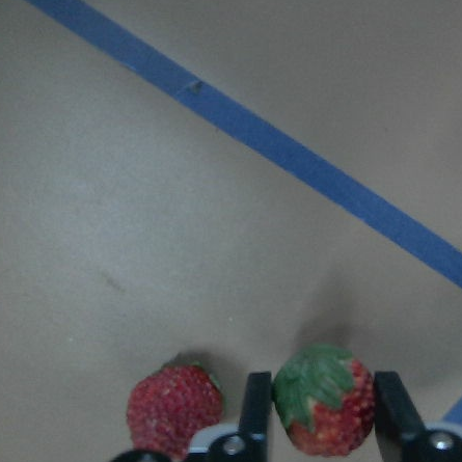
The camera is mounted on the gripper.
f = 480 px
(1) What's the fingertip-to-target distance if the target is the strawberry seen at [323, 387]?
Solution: I'd put it at 1.1in.
